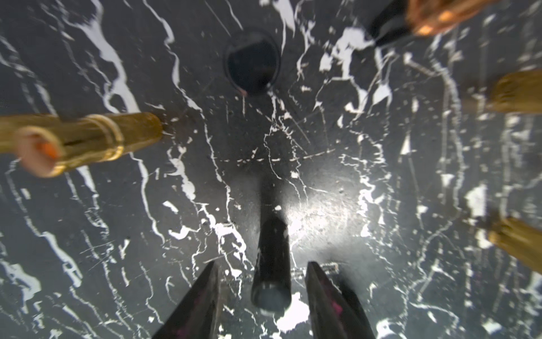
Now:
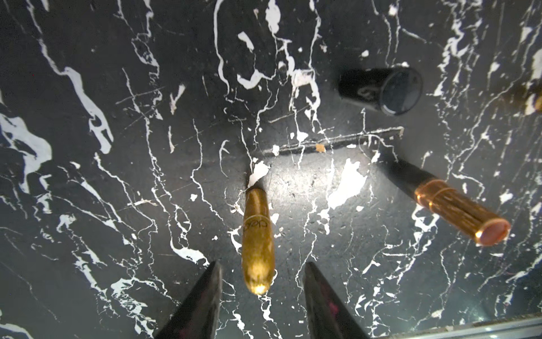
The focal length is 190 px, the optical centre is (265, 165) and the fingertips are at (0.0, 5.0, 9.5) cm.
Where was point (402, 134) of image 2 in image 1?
[338, 269]
